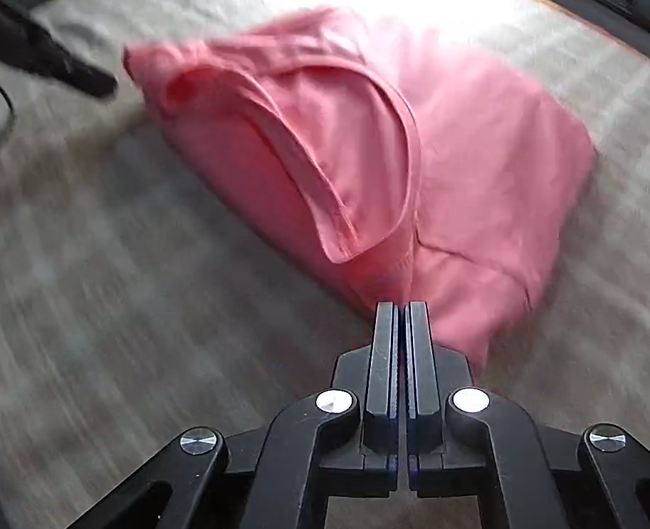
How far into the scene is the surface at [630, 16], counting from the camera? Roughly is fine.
0.70 meters
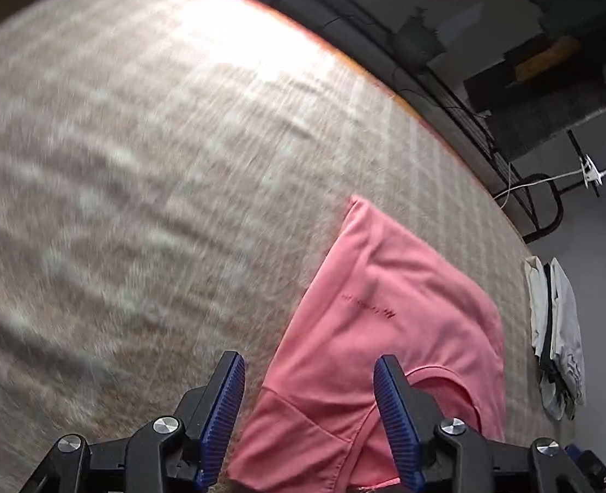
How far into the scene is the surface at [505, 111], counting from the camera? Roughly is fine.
0.77 meters
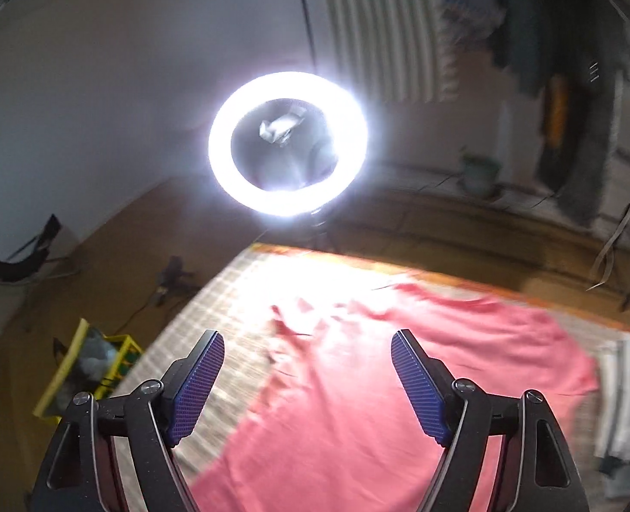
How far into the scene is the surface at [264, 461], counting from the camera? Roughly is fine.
0.23 meters
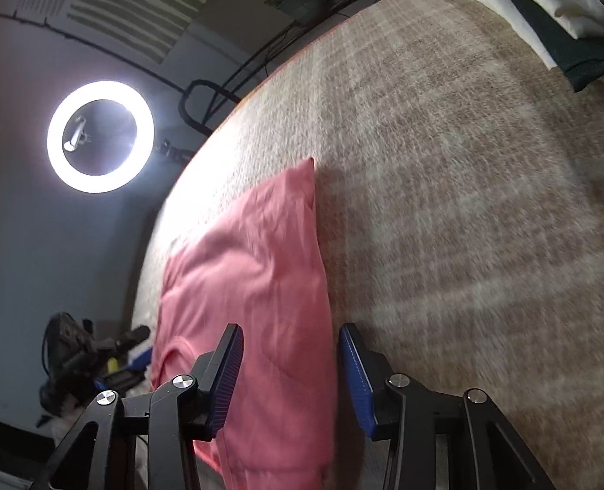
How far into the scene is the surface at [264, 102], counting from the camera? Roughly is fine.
0.33 meters
